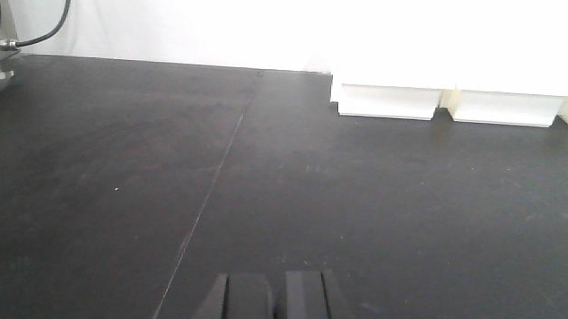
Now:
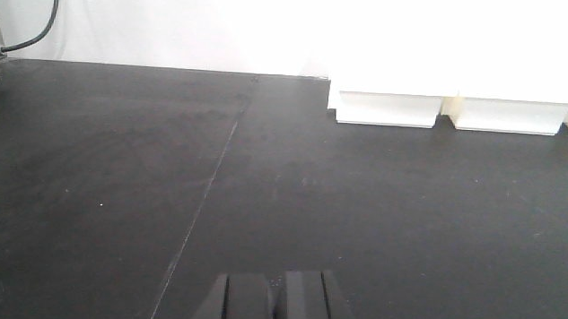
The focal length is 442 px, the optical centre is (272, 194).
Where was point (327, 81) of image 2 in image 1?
[330, 76]
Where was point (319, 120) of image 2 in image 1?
[322, 112]
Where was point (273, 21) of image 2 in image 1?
[277, 18]
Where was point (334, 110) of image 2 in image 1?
[336, 103]
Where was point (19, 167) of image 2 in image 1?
[37, 154]
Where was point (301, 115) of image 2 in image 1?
[304, 107]
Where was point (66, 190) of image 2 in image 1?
[83, 175]
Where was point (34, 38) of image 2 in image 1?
[47, 34]
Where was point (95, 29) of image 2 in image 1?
[105, 25]
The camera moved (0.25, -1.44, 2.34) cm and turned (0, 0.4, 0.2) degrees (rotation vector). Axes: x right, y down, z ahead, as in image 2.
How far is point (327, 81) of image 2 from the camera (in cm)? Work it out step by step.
Same point in image 1: (330, 76)
Lens distortion: small
Corrected for the turn = (330, 76) rotated by (0, -0.4, -0.2) degrees = (326, 76)
Disparity in y = 76 - 81 = -5 px, too small to triangulate
Depth: about 75.8 cm
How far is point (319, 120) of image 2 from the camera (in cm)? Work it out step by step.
Same point in image 1: (322, 112)
Lens distortion: small
Corrected for the turn = (322, 112) rotated by (0, -0.4, -0.2) degrees = (319, 112)
Disparity in y = 112 - 120 = -8 px, too small to triangulate
Depth: about 61.3 cm
